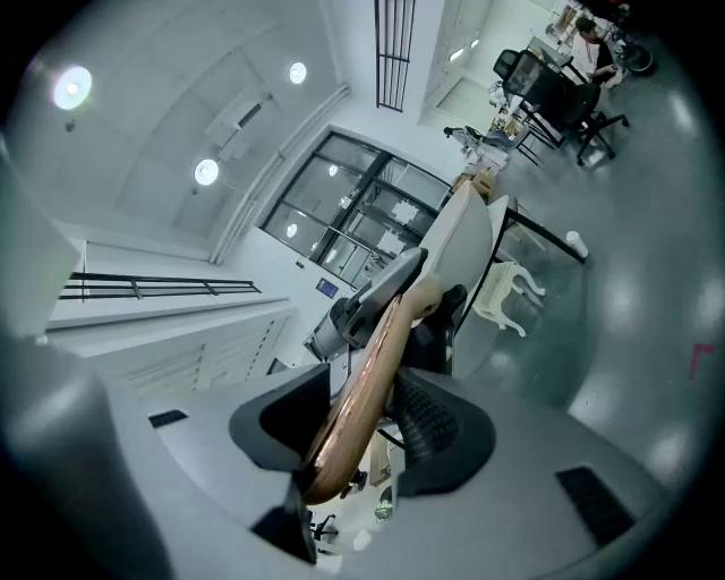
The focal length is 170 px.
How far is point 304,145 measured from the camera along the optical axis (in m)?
3.462

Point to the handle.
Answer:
[363,385]

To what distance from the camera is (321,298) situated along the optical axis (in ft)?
11.398

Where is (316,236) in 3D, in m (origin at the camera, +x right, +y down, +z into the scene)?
(-1.057, -1.112, 3.784)

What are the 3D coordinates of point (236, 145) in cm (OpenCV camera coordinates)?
(-252.1, -277.4, 237.8)

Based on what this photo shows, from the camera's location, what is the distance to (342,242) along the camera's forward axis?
3.739m

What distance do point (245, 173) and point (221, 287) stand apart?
2856mm

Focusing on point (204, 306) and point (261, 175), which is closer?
point (204, 306)

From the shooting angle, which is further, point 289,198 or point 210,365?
point 289,198

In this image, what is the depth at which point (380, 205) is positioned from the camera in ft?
12.106

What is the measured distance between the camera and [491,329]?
1.379 m

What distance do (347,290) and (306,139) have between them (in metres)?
3.933

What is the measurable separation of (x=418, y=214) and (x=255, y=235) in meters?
3.805

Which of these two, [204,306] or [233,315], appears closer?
[204,306]

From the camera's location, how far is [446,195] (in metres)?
3.617

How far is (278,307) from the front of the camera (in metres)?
2.947

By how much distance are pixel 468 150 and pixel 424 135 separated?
3.893ft

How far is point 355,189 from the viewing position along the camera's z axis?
3.642 m
